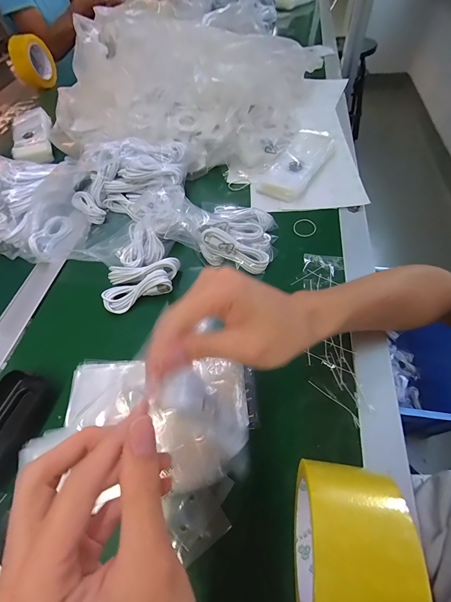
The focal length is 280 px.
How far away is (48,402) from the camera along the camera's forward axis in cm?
30.7

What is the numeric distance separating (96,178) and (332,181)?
39.7 centimetres

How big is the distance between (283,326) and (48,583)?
0.16 m

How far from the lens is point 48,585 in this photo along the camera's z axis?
0.10 meters

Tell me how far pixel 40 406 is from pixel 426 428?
108.3cm

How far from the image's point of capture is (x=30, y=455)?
26.6 cm

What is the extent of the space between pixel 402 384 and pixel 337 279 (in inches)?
32.17

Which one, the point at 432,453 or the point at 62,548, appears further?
the point at 432,453

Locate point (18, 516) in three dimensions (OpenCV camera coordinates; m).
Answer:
(-0.094, 0.098, 0.129)

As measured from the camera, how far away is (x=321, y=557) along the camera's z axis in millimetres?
154

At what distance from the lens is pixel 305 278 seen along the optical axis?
373mm

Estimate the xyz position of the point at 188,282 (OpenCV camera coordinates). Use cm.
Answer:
(-5.3, -2.6, 40.1)

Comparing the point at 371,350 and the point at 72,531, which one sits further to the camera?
the point at 371,350

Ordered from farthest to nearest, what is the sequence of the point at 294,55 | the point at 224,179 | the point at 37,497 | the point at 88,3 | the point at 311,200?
the point at 88,3
the point at 294,55
the point at 224,179
the point at 311,200
the point at 37,497

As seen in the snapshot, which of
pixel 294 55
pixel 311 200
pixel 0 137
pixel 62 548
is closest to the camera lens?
pixel 62 548

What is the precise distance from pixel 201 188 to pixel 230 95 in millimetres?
158

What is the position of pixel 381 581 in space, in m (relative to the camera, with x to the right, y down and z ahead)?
(0.082, 0.147, 0.148)

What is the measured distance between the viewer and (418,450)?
2.945 ft

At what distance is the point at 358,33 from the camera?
681 millimetres

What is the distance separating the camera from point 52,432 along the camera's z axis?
0.28 m

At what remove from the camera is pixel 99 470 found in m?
0.13

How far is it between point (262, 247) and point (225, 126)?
262mm

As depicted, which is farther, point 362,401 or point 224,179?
point 224,179
